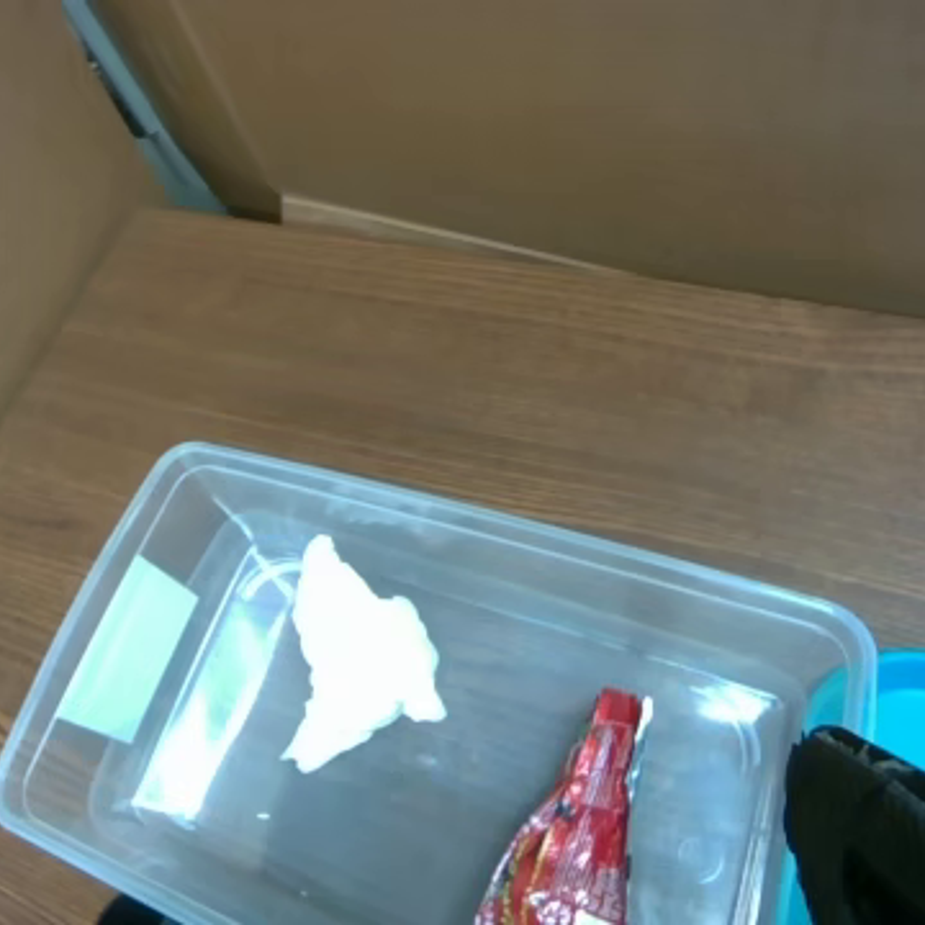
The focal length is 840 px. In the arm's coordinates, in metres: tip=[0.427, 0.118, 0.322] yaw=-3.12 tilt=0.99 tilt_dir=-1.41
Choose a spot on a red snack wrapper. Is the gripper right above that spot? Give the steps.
Red snack wrapper: pixel (563, 864)
Spot straight below the gripper: (536, 889)
Offset right in the picture ≈ 0.012 m
Offset up in the picture ≈ 0.010 m
Picture right, in the arm's axes = (cos(yaw), sin(yaw)) = (cos(-3.12), sin(-3.12)) = (-1.000, -0.022)
Picture up, in the arm's axes = (-sin(yaw), cos(yaw)) = (0.022, -1.000)
Move = offset right × picture right + offset up × picture up = 0.012 × (-1.000, -0.022) + 0.010 × (0.022, -1.000) = (-0.012, -0.010) m
Target = tip + move = (0.427, 0.118) + (-0.012, -0.010) = (0.415, 0.108) m
Length of the move = √((-0.012)² + (-0.010)²) = 0.016 m
Lined up (within 0.02 m)? 0.016 < 0.02, so yes
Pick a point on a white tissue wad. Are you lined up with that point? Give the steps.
White tissue wad: pixel (366, 643)
Spot straight below the gripper: (536, 889)
Offset right in the picture ≈ -0.071 m
Offset up in the picture ≈ 0.104 m
Picture right, in the arm's axes = (cos(yaw), sin(yaw)) = (cos(-3.12), sin(-3.12)) = (-1.000, -0.022)
Picture up, in the arm's axes = (-sin(yaw), cos(yaw)) = (0.022, -1.000)
Move = offset right × picture right + offset up × picture up = -0.071 × (-1.000, -0.022) + 0.104 × (0.022, -1.000) = (0.073, -0.102) m
Target = tip + move = (0.427, 0.118) + (0.073, -0.102) = (0.500, 0.016) m
Length of the move = √(0.073² + (-0.102)²) = 0.125 m
Lined up (within 0.02 m)? 0.125 ≥ 0.02, so no
